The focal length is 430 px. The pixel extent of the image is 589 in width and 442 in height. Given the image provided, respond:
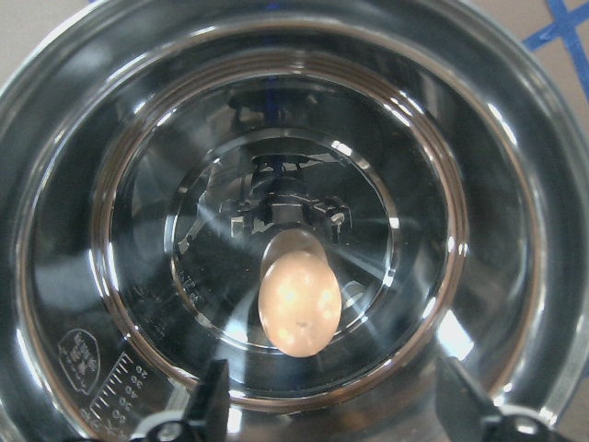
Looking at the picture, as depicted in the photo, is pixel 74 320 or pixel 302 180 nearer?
pixel 74 320

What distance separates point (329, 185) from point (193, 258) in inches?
3.66

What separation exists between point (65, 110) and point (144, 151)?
0.07 meters

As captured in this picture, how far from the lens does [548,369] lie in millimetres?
172

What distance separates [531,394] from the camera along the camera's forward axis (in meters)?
0.18

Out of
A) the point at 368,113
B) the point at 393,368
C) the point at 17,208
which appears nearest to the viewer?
the point at 17,208

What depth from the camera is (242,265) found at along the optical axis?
0.854 ft

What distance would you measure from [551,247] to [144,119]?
188 mm

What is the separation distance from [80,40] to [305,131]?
130 millimetres

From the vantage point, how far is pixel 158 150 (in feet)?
0.74

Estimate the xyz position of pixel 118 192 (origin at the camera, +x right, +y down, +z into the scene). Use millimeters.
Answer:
(-95, -14, 223)

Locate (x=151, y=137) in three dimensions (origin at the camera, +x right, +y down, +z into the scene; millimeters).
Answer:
(-75, -42, 218)

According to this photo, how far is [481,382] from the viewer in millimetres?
132

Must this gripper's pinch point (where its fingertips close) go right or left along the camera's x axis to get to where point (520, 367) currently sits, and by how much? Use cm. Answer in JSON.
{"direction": "right", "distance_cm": 8.3}

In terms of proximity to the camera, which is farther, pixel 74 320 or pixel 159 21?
pixel 74 320

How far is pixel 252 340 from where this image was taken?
26.5cm

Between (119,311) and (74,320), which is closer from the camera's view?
(74,320)

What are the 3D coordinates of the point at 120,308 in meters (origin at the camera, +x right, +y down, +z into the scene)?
(-0.098, 0.049, 0.233)

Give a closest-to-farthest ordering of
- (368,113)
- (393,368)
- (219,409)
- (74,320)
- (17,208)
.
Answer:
1. (219,409)
2. (17,208)
3. (74,320)
4. (368,113)
5. (393,368)

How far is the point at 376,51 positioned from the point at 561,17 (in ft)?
0.59

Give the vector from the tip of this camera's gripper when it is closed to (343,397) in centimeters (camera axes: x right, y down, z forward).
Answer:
(1.5, 4.7, 9.3)

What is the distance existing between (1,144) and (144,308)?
0.427ft

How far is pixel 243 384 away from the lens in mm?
260

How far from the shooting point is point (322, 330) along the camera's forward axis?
20.3 centimetres

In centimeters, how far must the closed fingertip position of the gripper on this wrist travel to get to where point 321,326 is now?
4.2

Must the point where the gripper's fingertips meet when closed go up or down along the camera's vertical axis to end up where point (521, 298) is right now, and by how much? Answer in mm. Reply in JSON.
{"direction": "up", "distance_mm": 24}

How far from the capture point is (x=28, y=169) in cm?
15.1
